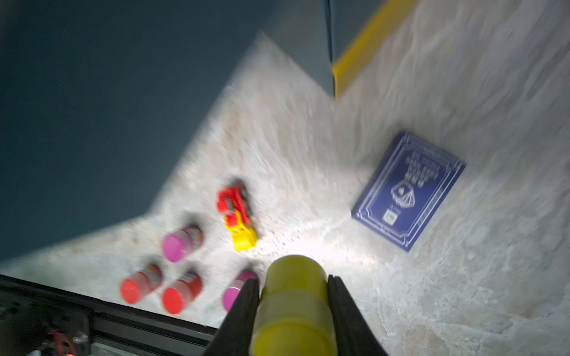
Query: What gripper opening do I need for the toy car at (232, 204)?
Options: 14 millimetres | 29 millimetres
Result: 29 millimetres
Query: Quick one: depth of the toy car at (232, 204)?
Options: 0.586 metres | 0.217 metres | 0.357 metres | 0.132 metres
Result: 0.217 metres
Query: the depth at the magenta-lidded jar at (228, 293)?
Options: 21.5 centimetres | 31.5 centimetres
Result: 21.5 centimetres
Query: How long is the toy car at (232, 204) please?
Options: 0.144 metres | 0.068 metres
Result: 0.068 metres
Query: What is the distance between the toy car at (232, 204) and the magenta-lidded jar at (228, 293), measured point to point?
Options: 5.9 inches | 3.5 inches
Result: 3.5 inches
